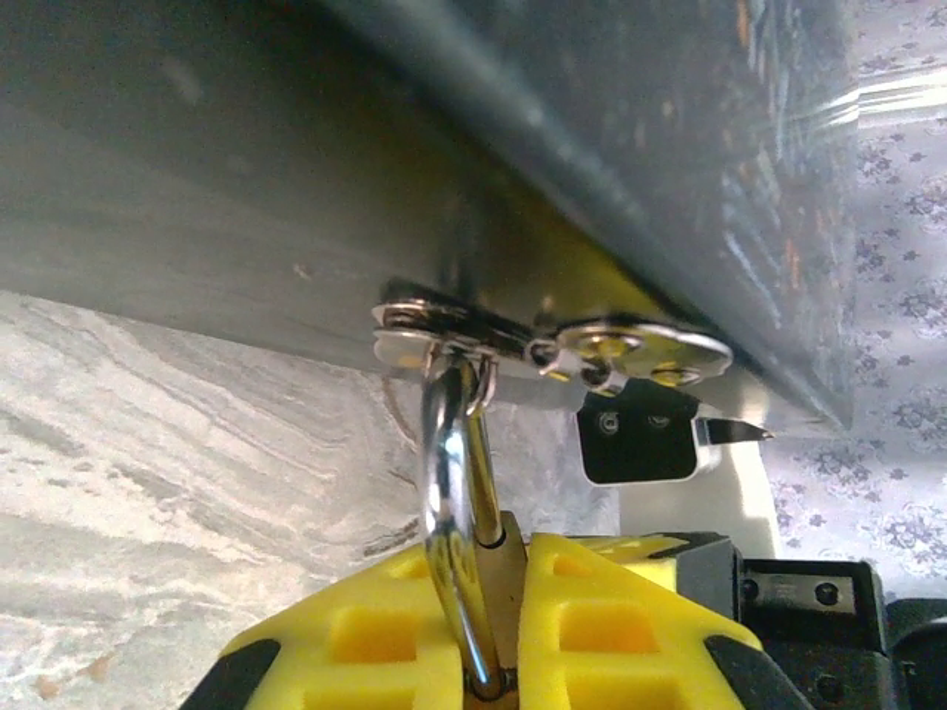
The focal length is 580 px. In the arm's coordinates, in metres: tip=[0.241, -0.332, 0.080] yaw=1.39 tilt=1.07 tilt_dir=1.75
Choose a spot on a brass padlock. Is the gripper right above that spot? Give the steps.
Brass padlock: at (514, 565)
Spot straight below the gripper: (242, 501)
Error right in the image: about -0.009 m (as if seen from straight overhead; perspective puts the point's pixel right of the landing spot)
Error up in the image: about 0.008 m (as if seen from straight overhead; perspective puts the point's pixel below the landing spot)
Image right, in the arm's axes = (cos(yaw), sin(yaw)) = (cos(1.39), sin(1.39)) = (0.180, 0.984)
Image up, in the arm's axes = (-sin(yaw), cos(yaw)) = (-0.984, 0.180)
Move = error right * image right + error up * image up = -0.009 * (0.180, 0.984) + 0.008 * (-0.984, 0.180) = (-0.009, -0.007) m
Target = tip + move = (0.241, -0.332) + (-0.009, -0.007) = (0.232, -0.339) m
Distance to move = sqrt((-0.009)^2 + (-0.007)^2) = 0.011 m
Lined up (within 0.02 m)? 0.011 < 0.02, so yes
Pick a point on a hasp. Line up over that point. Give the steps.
Hasp: at (551, 351)
Spot straight below the gripper: (242, 501)
Error right in the image: about -0.015 m (as if seen from straight overhead; perspective puts the point's pixel right of the landing spot)
Error up in the image: about 0.039 m
Image right, in the arm's axes = (cos(yaw), sin(yaw)) = (cos(1.39), sin(1.39)) = (0.180, 0.984)
Image up, in the arm's axes = (-sin(yaw), cos(yaw)) = (-0.984, 0.180)
Move = error right * image right + error up * image up = -0.015 * (0.180, 0.984) + 0.039 * (-0.984, 0.180) = (-0.041, -0.008) m
Target = tip + move = (0.241, -0.332) + (-0.041, -0.008) = (0.200, -0.340) m
Distance to move = sqrt((-0.041)^2 + (-0.008)^2) = 0.042 m
Already lined up (within 0.02 m)? 0.042 >= 0.02, so no
